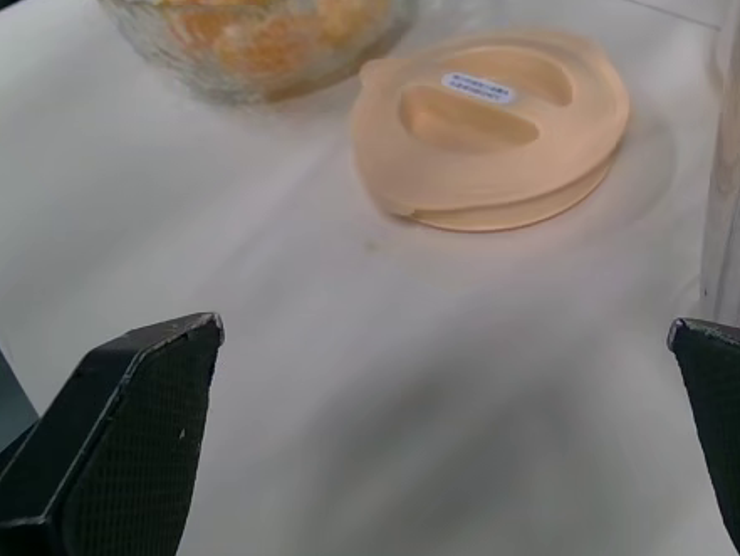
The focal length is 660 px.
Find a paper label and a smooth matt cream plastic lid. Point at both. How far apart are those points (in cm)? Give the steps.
Paper label: pixel (462, 83), depth ≈ 32.5 cm
Smooth matt cream plastic lid: pixel (489, 131), depth ≈ 31.5 cm
Offset in the image plane ≈ 2.9 cm
Depth offset = 32.5 − 31.5 = 1.0 cm
Total distance = √(offset in the image plane² + depth offset²) = √(2.9² + 1.0²) = 3.1 cm
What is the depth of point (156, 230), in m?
0.323
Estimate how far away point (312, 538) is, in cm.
20.9
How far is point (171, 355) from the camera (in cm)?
7.9
